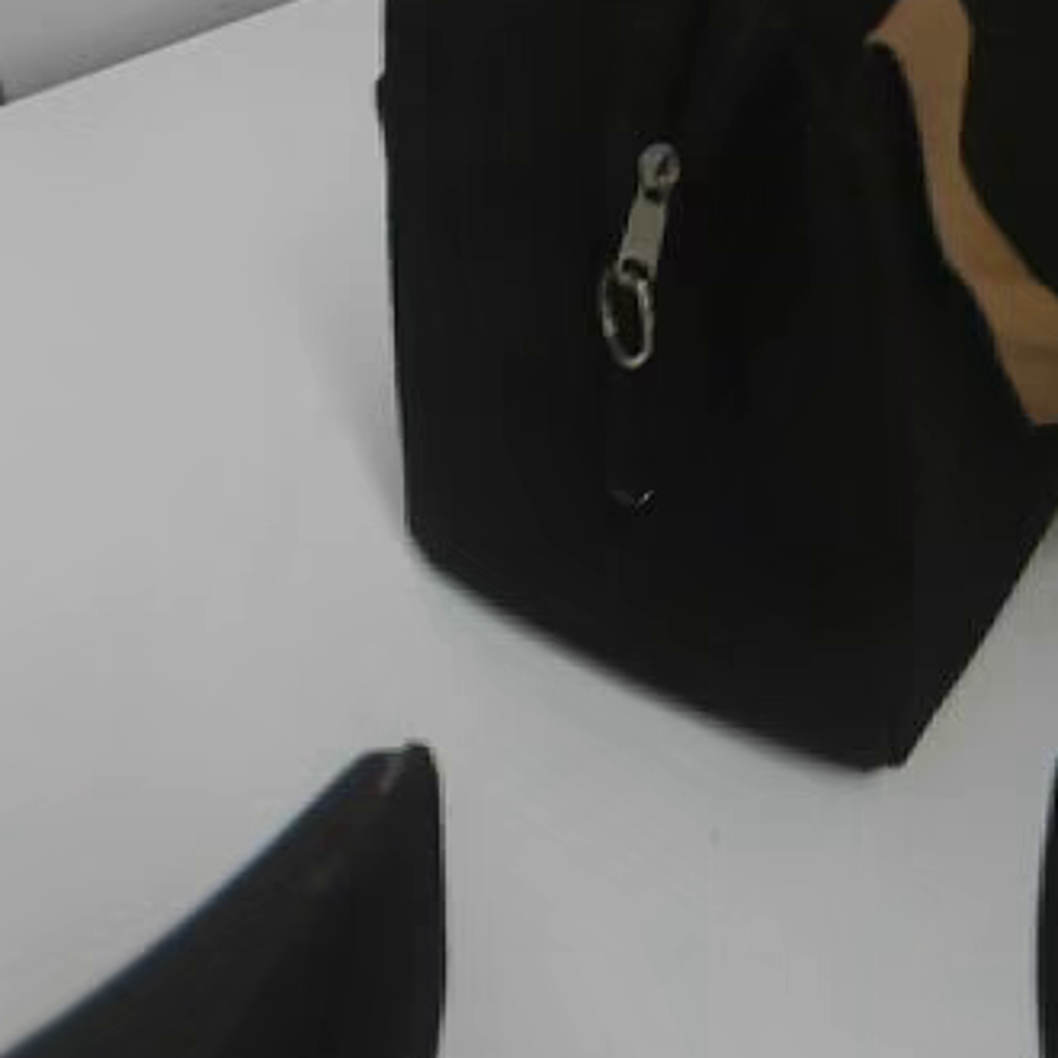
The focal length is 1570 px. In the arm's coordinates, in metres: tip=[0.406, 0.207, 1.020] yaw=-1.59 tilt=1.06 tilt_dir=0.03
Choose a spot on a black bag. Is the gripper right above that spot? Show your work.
Black bag: pixel (774, 363)
Going straight down, the gripper lands: below the picture
Offset right in the picture ≈ -0.002 m
Offset up in the picture ≈ 0.166 m
Picture right, in the arm's axes = (cos(yaw), sin(yaw)) = (cos(-1.59), sin(-1.59)) = (-0.019, -1.000)
Picture up, in the arm's axes = (-sin(yaw), cos(yaw)) = (1.000, -0.019)
Move = offset right × picture right + offset up × picture up = -0.002 × (-0.019, -1.000) + 0.166 × (1.000, -0.019) = (0.166, -0.001) m
New position = tip + move = (0.406, 0.207) + (0.166, -0.001) = (0.572, 0.206) m
Length of the move = √(0.166² + (-0.001)²) = 0.166 m
Lined up (within 0.02 m)? 0.166 ≥ 0.02, so no
